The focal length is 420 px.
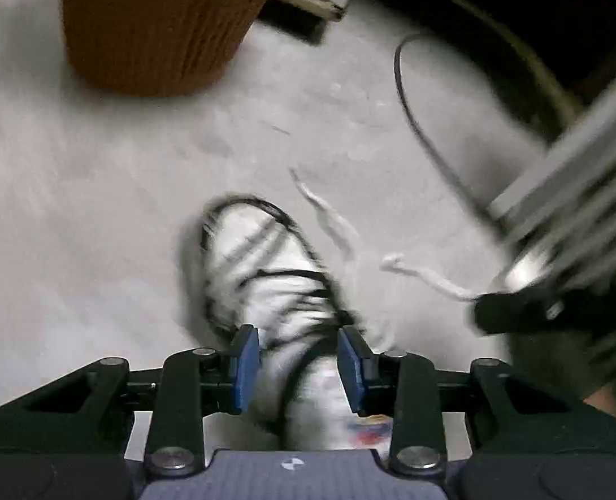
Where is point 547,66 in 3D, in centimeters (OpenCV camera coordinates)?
(42.8, -31.9, 60.9)

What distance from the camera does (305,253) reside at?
29.4 cm

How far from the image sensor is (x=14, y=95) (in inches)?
12.07

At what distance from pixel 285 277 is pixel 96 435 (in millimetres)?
204

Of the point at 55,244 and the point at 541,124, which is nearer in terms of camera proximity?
the point at 55,244

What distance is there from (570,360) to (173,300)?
0.370 metres

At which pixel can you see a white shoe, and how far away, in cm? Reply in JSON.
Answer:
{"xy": [269, 283], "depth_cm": 25.5}

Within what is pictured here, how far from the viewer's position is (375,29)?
0.637 meters

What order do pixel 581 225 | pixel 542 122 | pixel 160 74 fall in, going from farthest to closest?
pixel 542 122 > pixel 581 225 > pixel 160 74

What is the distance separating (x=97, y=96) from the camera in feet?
1.132

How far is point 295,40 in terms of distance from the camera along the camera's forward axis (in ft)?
1.699

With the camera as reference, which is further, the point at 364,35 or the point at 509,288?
the point at 364,35

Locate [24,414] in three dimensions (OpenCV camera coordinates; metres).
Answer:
(-0.052, 0.031, 0.061)

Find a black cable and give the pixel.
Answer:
[398, 72]

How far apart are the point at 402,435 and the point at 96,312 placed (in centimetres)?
25.4

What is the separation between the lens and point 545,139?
0.717m

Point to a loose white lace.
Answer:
[420, 273]

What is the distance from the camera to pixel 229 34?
0.339 m

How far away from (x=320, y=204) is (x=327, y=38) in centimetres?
30.7

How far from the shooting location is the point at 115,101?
13.80 inches
